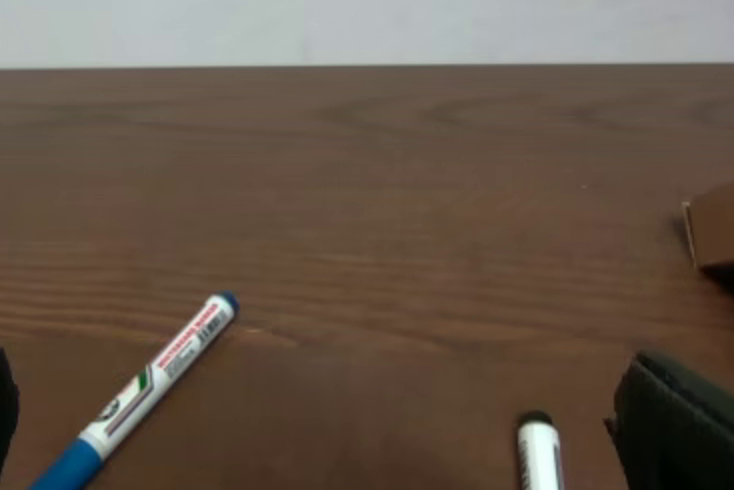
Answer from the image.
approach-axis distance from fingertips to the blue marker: 4 inches
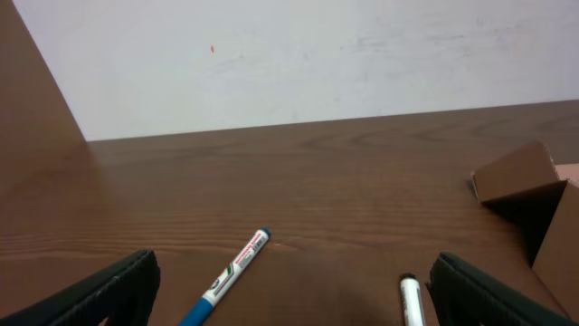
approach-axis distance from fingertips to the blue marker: 4 inches
